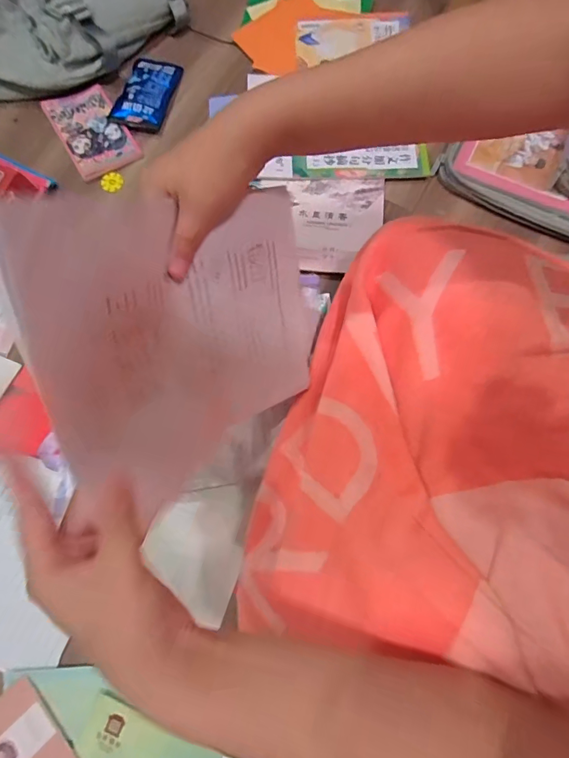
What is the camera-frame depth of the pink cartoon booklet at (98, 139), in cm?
62.0
